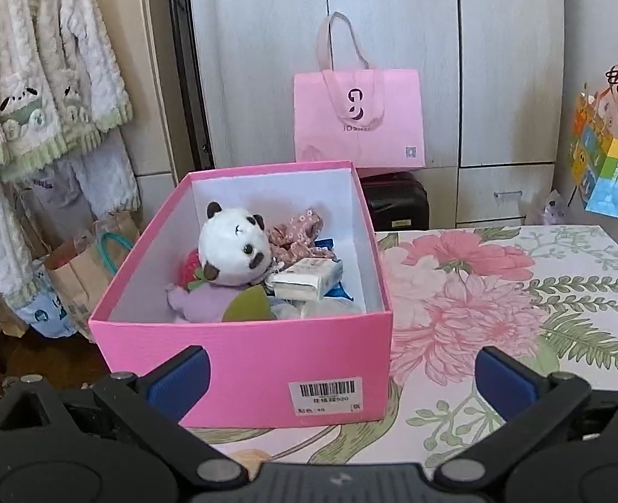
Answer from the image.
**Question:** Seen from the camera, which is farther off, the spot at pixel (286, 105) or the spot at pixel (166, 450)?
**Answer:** The spot at pixel (286, 105)

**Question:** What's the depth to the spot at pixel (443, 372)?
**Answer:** Roughly 33.3 cm

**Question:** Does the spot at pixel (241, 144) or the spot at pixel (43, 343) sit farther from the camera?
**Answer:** The spot at pixel (43, 343)

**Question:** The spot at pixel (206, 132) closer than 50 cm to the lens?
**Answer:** Nope

